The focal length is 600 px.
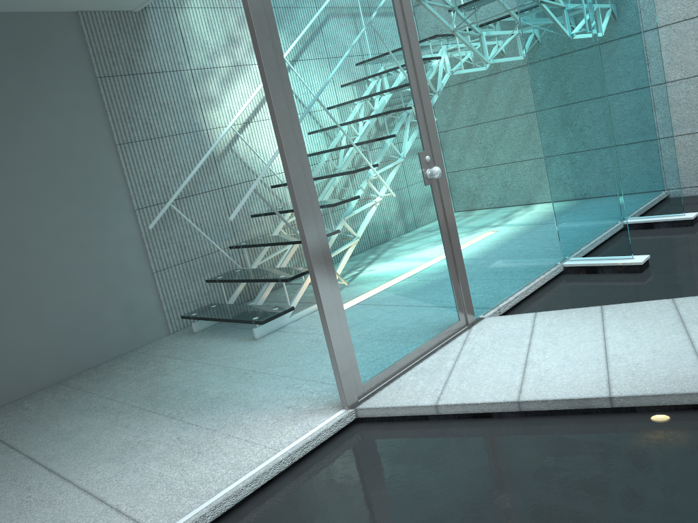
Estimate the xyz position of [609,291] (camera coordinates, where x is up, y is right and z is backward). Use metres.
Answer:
(-0.24, 1.25, -2.91)

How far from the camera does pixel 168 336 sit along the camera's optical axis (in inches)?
149

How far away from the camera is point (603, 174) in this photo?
10.2 feet

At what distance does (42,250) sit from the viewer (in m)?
3.31

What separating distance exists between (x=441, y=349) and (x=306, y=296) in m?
1.62

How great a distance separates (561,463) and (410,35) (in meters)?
1.72

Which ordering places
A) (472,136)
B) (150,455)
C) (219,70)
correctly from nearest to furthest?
(150,455) → (472,136) → (219,70)

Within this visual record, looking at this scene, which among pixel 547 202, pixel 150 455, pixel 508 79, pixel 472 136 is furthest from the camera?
pixel 547 202

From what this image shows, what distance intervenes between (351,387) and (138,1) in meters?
2.73

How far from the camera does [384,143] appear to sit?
2.36m

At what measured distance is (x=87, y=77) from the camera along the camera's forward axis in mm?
3539

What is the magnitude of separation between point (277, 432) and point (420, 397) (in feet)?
1.67

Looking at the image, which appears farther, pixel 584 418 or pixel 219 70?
pixel 219 70

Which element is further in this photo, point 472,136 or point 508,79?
point 508,79

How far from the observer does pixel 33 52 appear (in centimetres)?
333

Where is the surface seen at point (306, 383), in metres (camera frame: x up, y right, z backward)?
(-0.59, -0.17, -2.47)

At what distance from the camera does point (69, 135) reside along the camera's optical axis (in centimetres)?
345

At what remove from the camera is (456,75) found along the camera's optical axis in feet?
8.97

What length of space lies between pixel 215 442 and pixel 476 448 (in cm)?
91

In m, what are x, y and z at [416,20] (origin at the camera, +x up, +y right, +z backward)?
(0.93, 0.29, -2.55)

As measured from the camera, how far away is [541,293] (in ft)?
10.2

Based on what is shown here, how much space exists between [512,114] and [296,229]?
6.67ft
